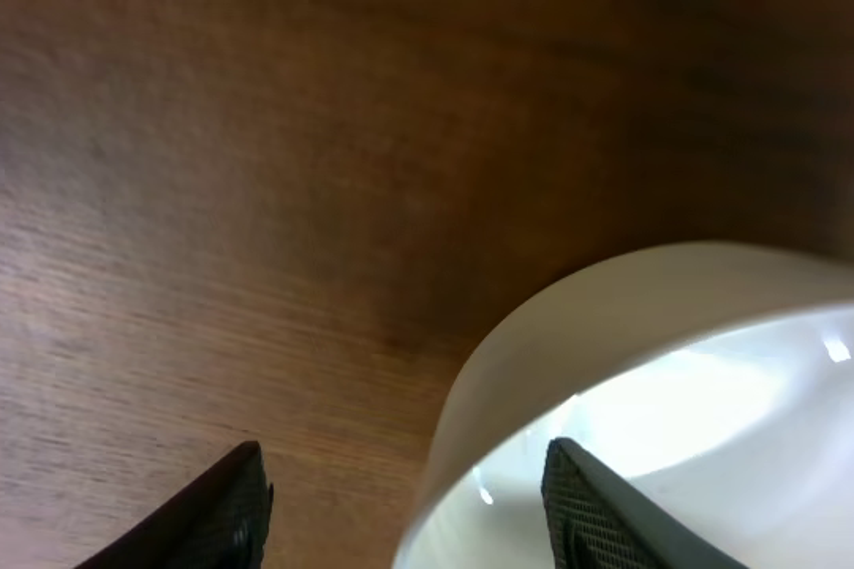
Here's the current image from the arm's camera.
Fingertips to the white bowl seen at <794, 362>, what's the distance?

9.0 centimeters

